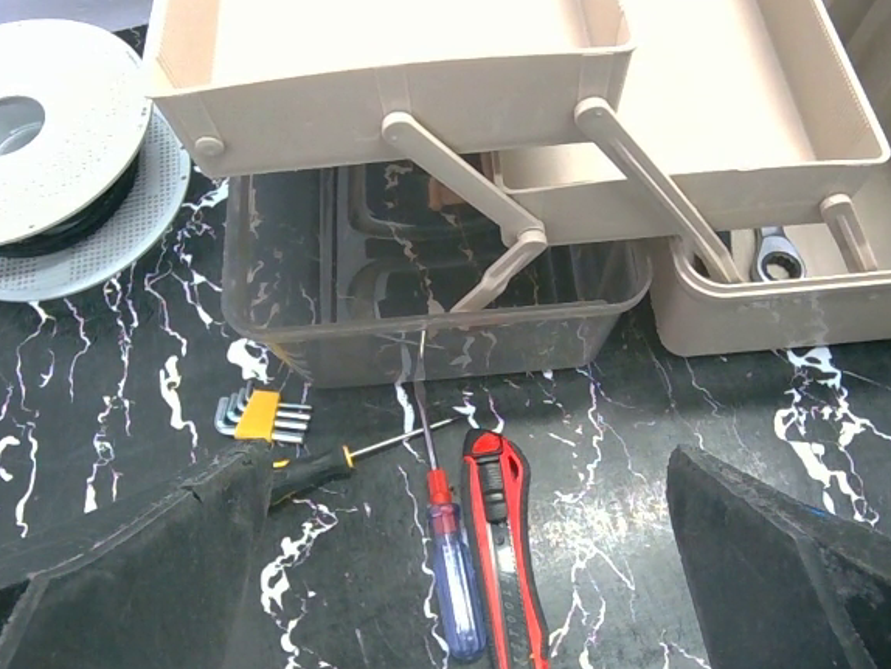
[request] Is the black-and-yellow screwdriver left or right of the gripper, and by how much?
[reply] left: 10.0 centimeters
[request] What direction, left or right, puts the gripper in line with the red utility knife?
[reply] right
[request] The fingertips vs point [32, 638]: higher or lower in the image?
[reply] higher
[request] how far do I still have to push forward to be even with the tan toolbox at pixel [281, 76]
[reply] 13.6 centimeters
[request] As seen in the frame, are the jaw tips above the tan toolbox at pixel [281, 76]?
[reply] no
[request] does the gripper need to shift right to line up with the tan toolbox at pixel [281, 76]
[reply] no
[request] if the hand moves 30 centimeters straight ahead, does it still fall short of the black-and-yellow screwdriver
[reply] no
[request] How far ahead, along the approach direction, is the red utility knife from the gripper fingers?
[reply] 12.4 centimeters
